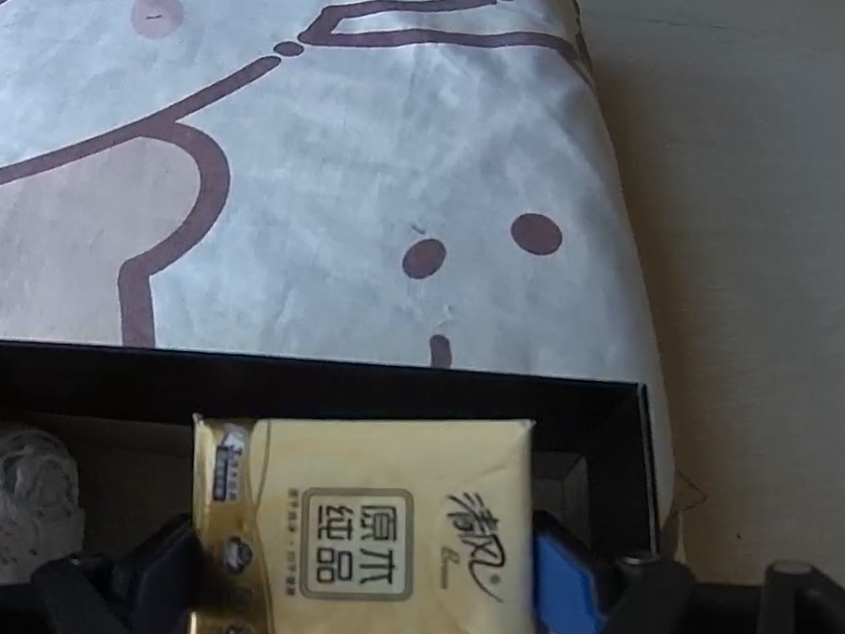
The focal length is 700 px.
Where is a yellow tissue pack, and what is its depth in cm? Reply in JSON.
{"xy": [368, 543], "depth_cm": 12.4}
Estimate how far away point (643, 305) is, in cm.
26.0
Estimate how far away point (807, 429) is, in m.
0.397
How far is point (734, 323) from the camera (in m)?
0.435
